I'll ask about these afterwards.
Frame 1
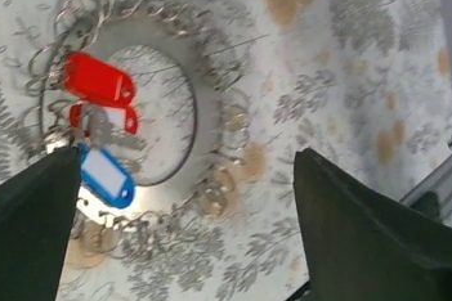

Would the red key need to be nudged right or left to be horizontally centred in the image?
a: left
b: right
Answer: b
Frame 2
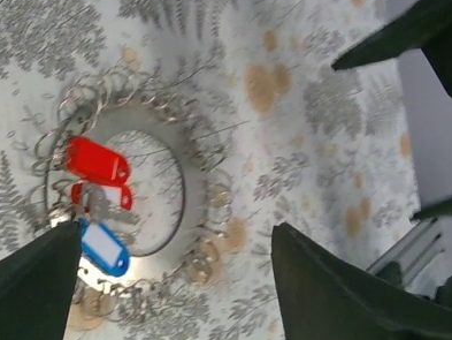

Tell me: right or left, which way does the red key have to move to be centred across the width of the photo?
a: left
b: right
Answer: b
